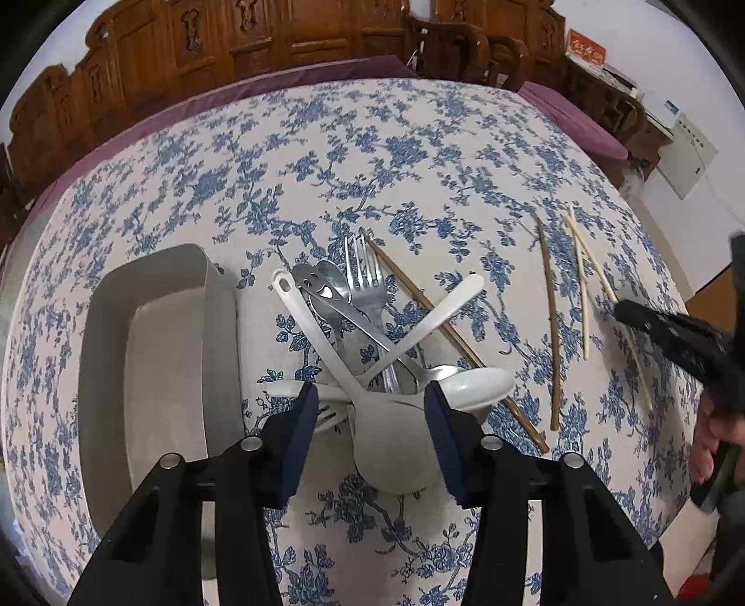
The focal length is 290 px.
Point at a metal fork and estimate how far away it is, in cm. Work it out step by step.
Location: (368, 287)
Opposite edges: (350, 286), (382, 279)
Size in pixels = √((382 - 350)² + (286 - 279)²) = 33 px
Physical size ≈ 2.6 cm
Distance = focal length × physical size / size in pixels = 290 × 2.6 / 33 = 22.8 cm
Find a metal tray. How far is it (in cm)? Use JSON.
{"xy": [159, 383], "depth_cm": 17.2}
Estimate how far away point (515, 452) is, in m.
0.070
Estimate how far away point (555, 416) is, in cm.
17.0
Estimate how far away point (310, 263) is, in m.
0.221
